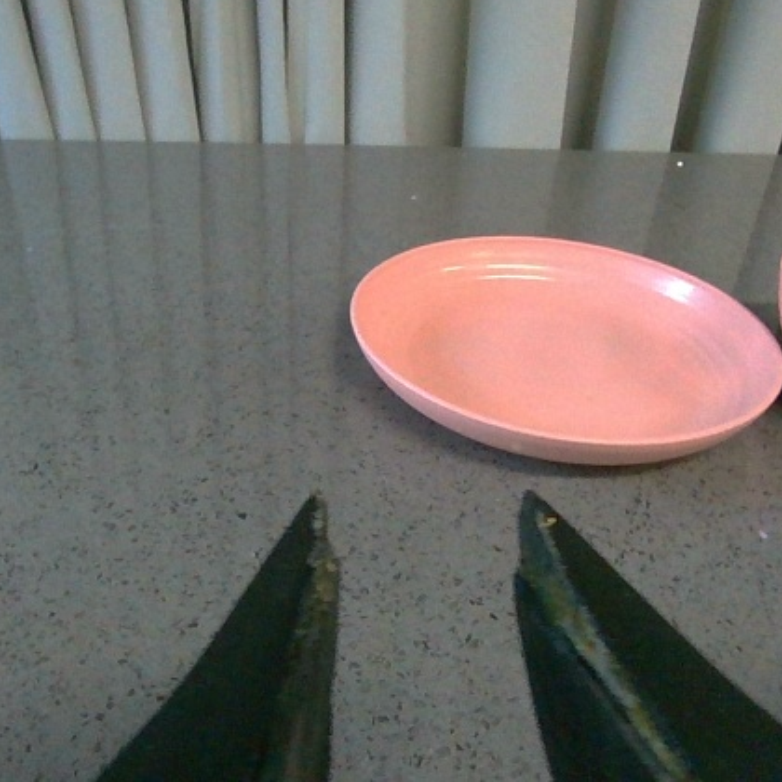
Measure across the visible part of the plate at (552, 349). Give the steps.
Actual size ≈ 18.2 cm
Edges: (351, 311), (779, 391)
Size in pixels = sqrt((779 - 351)^2 + (391 - 311)^2) = 435 px
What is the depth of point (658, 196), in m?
0.608
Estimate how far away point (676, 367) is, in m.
0.352
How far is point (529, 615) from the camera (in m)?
0.089
